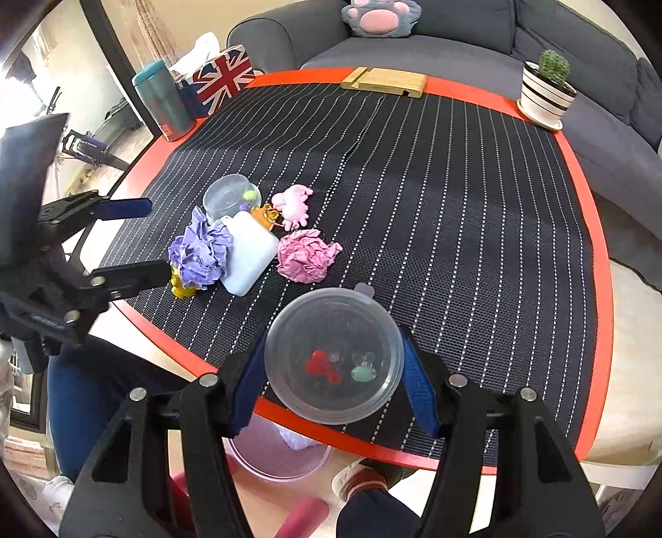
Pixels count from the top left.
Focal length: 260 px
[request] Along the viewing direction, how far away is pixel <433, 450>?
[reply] 0.12 m
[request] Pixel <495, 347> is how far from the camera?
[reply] 0.15 m
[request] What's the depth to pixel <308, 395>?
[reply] 0.10 m
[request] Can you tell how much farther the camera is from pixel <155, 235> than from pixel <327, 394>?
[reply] 0.15 m
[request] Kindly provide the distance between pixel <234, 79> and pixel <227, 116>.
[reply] 0.13 m
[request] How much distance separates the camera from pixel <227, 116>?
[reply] 0.35 m
